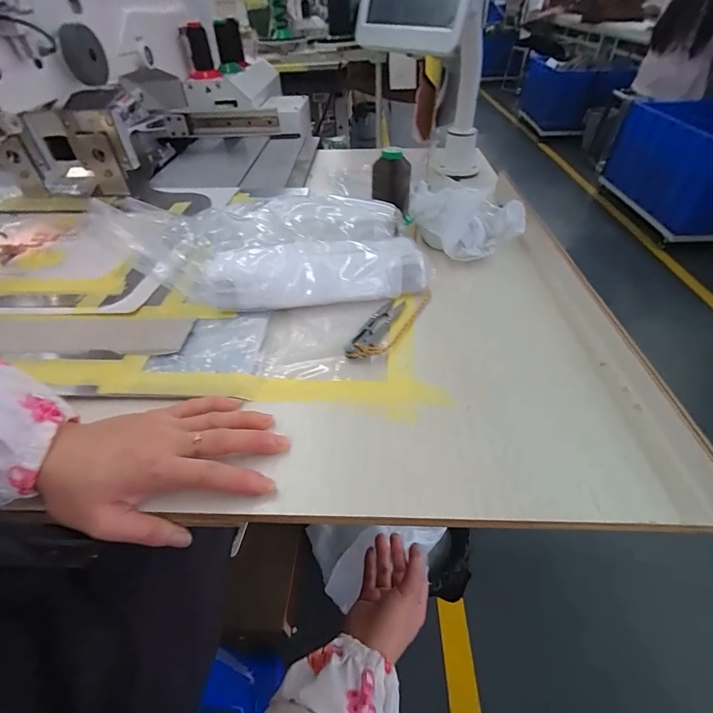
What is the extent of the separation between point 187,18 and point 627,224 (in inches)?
96.63

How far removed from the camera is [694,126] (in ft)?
6.65

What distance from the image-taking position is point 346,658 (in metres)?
0.31

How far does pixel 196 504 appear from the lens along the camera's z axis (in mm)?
251

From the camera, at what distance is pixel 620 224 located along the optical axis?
7.731ft

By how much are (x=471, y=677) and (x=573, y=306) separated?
2.776ft

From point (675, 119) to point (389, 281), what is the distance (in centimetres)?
265.1

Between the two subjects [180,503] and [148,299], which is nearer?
[180,503]

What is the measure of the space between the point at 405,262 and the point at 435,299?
57 mm

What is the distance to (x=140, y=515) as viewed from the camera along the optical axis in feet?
0.81

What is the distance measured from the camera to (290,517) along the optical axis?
0.25 metres

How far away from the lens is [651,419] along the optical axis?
291 mm

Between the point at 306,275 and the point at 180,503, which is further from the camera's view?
the point at 306,275

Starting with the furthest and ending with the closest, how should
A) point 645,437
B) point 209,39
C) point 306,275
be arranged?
point 209,39
point 306,275
point 645,437

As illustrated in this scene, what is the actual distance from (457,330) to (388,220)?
16.5 cm

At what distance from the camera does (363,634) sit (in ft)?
1.10

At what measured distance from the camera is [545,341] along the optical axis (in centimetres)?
38.2

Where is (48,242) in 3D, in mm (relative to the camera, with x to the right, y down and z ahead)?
(-412, -152, 515)

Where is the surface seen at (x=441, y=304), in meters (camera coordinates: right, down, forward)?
(0.097, -0.059, 0.441)

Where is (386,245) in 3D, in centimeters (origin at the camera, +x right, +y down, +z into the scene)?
(3.4, -12.4, 43.4)

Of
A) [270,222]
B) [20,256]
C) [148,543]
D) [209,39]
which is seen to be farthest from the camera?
[209,39]

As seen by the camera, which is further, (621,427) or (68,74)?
(68,74)

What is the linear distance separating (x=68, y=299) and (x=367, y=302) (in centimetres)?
32.7
